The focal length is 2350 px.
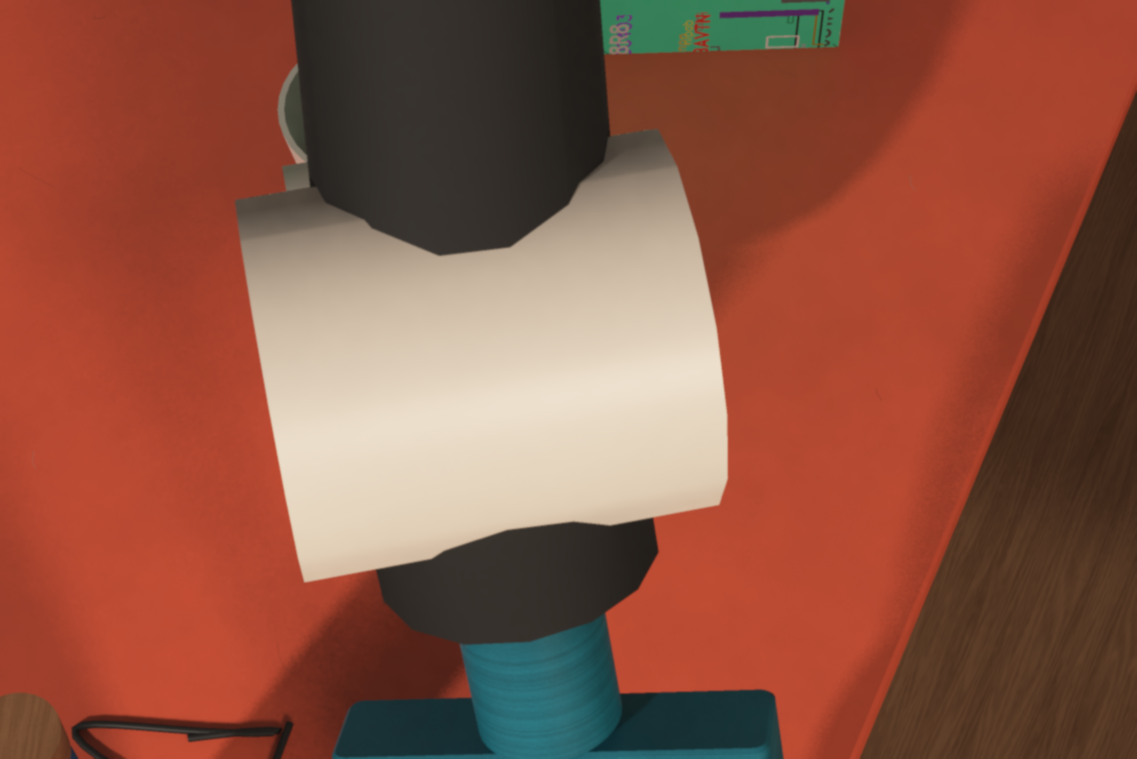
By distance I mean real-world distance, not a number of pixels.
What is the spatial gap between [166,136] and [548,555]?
1.971 feet

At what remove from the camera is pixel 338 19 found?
60.1cm

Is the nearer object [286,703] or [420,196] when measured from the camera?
[420,196]

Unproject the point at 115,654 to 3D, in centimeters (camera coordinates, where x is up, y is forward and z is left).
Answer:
(-12.0, 102.7, 19.8)

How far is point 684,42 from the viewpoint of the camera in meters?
1.200

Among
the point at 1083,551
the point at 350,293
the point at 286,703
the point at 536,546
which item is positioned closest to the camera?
the point at 350,293

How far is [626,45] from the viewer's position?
1.200 m

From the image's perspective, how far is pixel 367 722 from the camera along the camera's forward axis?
2.395ft

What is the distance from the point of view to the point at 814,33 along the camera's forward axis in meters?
1.197

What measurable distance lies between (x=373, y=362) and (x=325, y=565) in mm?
65

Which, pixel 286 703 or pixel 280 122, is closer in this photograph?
pixel 286 703

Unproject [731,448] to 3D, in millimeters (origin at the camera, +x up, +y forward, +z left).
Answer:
(-32, 1081, -75)

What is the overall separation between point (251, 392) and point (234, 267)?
2.84 inches

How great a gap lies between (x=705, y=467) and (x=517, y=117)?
105 millimetres

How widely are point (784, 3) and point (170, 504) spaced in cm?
39.4

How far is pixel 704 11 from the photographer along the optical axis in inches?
46.46

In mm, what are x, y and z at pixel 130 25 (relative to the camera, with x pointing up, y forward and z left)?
(184, 1219, 227)

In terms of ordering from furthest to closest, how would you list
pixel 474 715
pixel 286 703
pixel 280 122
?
pixel 280 122 → pixel 286 703 → pixel 474 715

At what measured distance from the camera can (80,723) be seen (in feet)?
3.300

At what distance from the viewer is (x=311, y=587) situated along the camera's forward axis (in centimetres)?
104.4

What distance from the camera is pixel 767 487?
3.509 ft

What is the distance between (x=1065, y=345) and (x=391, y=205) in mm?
1353
